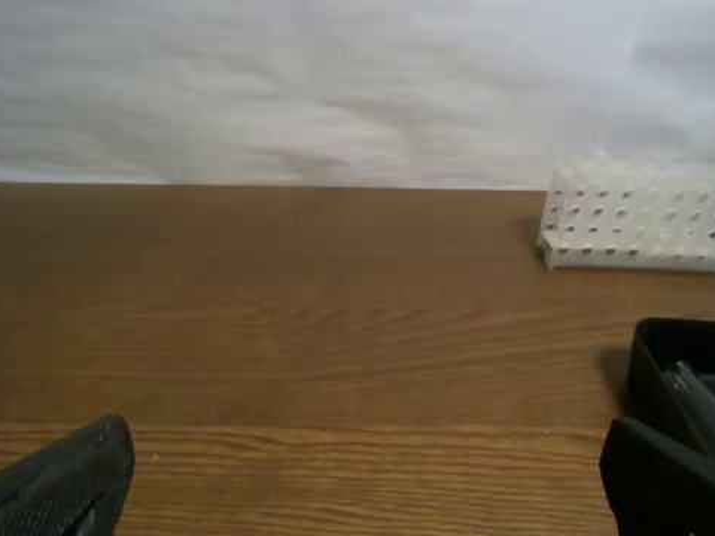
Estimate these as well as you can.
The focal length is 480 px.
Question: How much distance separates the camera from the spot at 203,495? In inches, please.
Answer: 10.5in

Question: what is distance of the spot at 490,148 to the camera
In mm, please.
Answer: 600mm

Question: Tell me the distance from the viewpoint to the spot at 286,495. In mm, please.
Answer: 267mm

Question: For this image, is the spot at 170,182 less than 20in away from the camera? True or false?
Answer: False

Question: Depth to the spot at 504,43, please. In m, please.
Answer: 0.537m

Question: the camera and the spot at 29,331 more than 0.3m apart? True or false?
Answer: True

